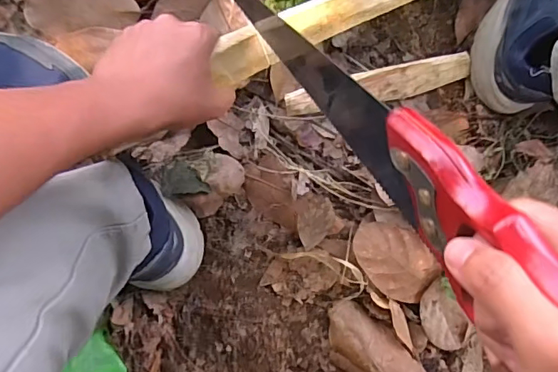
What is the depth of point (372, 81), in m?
0.555
